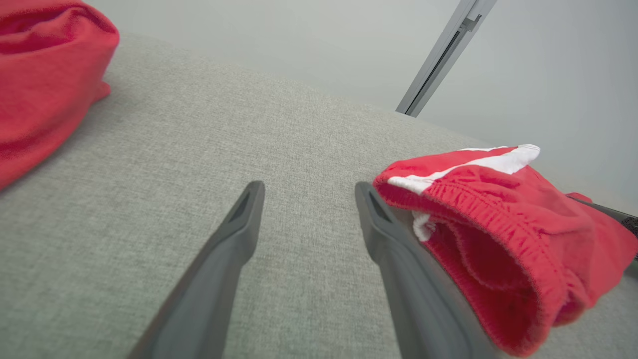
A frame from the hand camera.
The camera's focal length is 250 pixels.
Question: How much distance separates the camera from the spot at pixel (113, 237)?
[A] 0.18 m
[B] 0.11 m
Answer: [B] 0.11 m

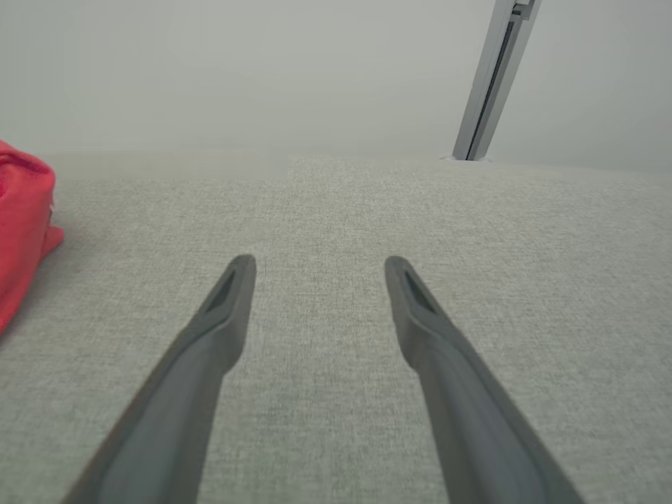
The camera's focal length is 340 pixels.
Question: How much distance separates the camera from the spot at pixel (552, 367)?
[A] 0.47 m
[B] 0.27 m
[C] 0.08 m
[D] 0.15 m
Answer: [D] 0.15 m

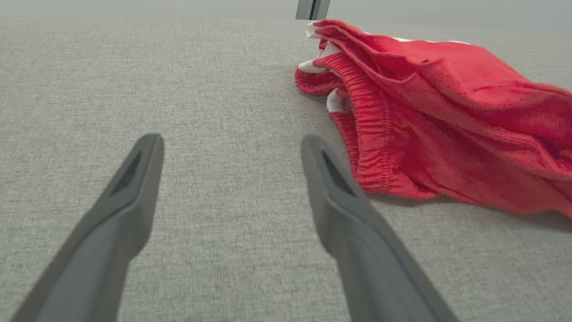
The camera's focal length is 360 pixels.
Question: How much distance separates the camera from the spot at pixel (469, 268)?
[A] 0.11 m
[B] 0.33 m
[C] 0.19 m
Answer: [C] 0.19 m

